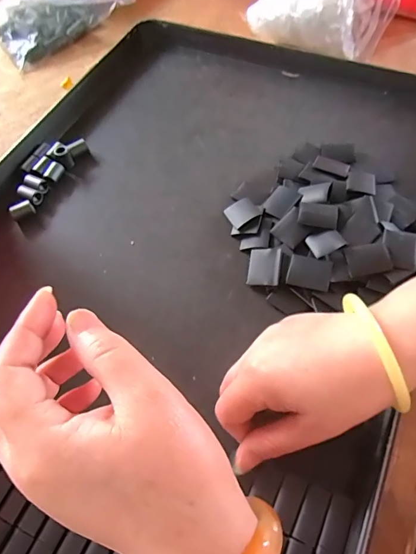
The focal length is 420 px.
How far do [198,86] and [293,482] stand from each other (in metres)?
0.42

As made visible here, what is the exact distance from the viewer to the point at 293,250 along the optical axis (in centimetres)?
34.8

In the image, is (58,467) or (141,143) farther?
(141,143)

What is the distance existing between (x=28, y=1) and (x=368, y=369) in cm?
62.3

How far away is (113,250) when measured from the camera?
365 mm

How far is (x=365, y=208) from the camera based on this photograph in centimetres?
35.4

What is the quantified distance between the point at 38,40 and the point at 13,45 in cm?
3.1

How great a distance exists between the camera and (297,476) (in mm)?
258

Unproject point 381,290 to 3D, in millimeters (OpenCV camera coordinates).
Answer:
(133, 10, 320)

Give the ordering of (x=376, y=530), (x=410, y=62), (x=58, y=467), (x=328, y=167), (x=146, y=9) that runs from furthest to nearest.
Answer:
1. (x=146, y=9)
2. (x=410, y=62)
3. (x=328, y=167)
4. (x=376, y=530)
5. (x=58, y=467)

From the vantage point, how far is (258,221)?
1.178ft

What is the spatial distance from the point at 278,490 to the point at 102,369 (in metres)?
0.15

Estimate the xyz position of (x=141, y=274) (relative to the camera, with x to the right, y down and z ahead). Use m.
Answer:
(-0.056, -0.002, 0.350)

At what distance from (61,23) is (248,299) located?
466mm

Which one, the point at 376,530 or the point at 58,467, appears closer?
the point at 58,467

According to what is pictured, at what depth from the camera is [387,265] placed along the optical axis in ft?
1.06

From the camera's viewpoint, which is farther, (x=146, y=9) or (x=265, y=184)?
(x=146, y=9)

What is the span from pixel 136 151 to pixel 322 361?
30.2 cm

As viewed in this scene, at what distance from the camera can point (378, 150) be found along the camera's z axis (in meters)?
0.41

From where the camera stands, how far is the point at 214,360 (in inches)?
12.17

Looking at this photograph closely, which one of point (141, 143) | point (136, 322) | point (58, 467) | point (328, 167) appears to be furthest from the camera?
point (141, 143)

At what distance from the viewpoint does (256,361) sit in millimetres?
243

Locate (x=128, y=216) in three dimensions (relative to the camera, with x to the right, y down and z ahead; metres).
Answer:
(-0.074, -0.056, 0.384)
